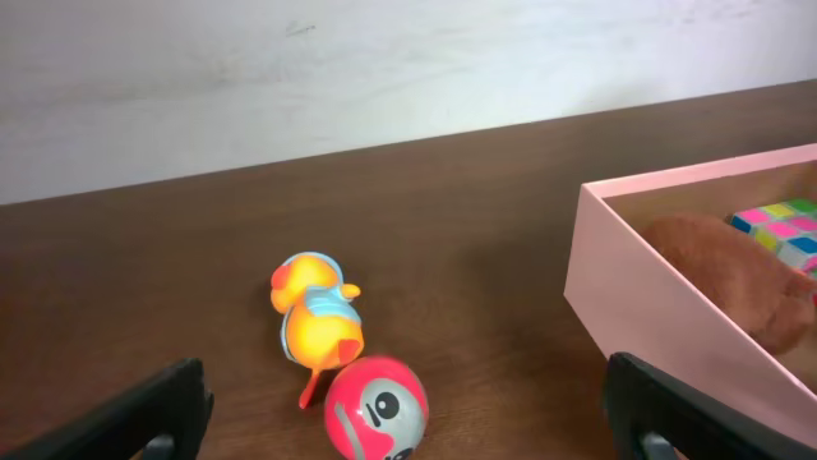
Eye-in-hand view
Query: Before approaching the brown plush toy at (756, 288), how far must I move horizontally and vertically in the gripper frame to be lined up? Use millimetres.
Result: It's 189 millimetres to the right and 54 millimetres down in the gripper's frame.
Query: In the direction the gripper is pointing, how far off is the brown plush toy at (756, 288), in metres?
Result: It's 0.116 metres.
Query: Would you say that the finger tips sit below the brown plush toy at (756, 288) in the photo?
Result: Yes.
